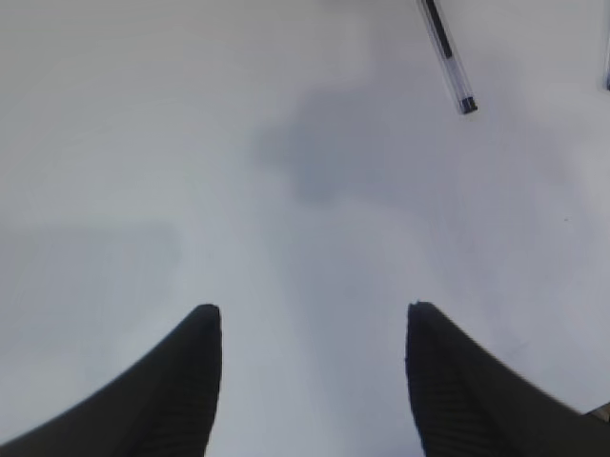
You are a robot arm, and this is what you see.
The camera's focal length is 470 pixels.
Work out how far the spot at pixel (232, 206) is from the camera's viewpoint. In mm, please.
It's 276 mm away.
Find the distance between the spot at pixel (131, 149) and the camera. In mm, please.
The spot at pixel (131, 149) sits about 273 mm away.
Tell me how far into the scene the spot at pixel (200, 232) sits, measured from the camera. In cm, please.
27.2 cm, roughly.
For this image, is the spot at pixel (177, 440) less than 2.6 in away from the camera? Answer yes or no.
No.
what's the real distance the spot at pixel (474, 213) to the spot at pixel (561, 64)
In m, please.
approx 0.116 m
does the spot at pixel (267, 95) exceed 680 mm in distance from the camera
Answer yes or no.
No.
